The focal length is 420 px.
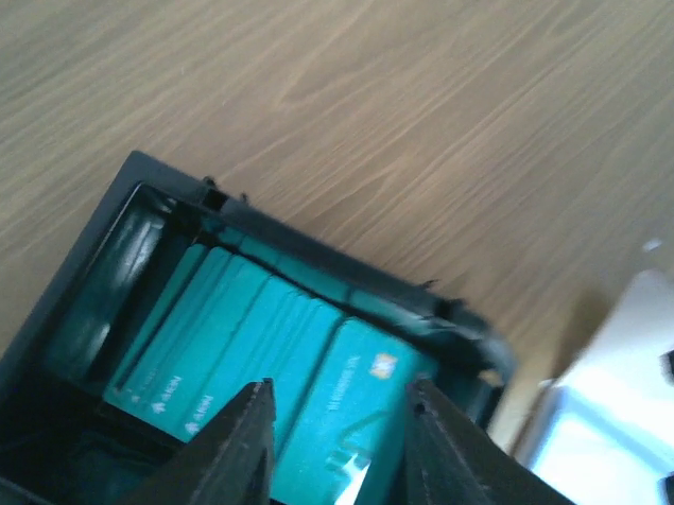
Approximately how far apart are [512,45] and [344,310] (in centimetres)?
19.7

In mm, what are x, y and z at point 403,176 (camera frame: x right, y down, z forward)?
(38, -43, 237)

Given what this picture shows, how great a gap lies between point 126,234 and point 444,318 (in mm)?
119

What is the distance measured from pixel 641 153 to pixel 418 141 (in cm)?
13.9

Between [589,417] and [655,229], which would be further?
[655,229]

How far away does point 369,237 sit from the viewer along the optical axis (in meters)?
0.228

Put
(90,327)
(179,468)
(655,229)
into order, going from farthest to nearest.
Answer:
(655,229), (90,327), (179,468)

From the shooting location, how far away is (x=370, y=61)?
24.8 centimetres

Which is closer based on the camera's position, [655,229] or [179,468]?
[179,468]

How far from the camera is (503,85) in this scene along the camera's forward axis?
0.253m

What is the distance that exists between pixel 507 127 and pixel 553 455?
0.183m

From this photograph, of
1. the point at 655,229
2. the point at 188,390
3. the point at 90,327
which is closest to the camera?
the point at 90,327

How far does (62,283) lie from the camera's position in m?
0.136

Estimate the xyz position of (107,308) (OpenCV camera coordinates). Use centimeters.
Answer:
(-9.5, 2.3, 17.1)

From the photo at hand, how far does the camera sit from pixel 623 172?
0.250 metres

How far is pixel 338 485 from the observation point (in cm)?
19.2

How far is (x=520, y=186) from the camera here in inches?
9.52

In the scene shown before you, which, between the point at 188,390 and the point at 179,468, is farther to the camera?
the point at 188,390

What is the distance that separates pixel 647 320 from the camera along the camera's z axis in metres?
0.233

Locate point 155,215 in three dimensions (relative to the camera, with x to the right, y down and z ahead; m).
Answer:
(-0.075, -0.015, 0.170)

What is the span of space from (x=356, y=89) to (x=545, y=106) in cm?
11.6

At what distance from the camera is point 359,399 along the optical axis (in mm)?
199

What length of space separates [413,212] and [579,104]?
0.129 meters
